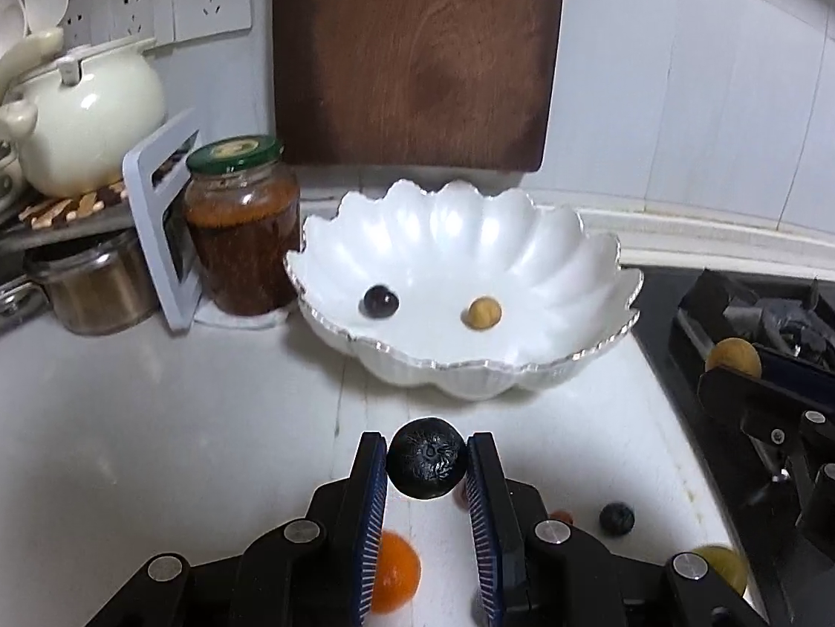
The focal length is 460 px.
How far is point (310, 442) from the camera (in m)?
0.294
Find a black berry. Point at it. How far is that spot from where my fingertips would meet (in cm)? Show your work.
Where the fingertips would meet: pixel (424, 447), depth ≈ 13.1 cm
Black berry: pixel (428, 458), depth ≈ 11.6 cm
Ahead = object depth - fingertip depth = 11.6 - 13.1 = -1.5 cm
Right of the fingertips ≈ 0.1 cm
Down from the fingertips ≈ -0.1 cm
Distance = √(ahead² + right² + down²) = √((-1.5)² + 0.1² + (-0.1)²) = 1.5 cm
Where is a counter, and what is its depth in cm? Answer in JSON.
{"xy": [60, 457], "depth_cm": 25.7}
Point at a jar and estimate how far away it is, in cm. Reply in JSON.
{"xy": [242, 226], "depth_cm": 32.9}
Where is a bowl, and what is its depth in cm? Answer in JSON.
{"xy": [469, 271], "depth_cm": 45.0}
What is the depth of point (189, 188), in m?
0.328
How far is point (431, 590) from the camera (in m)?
0.217
